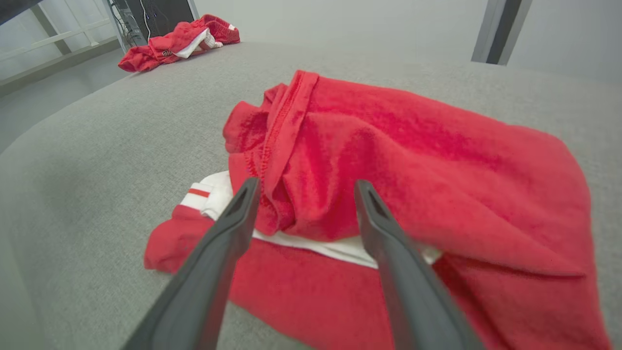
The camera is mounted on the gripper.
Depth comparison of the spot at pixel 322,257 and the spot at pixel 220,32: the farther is the spot at pixel 220,32.
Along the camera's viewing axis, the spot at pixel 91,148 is 249 mm out.
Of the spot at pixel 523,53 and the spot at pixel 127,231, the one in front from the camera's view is the spot at pixel 127,231.
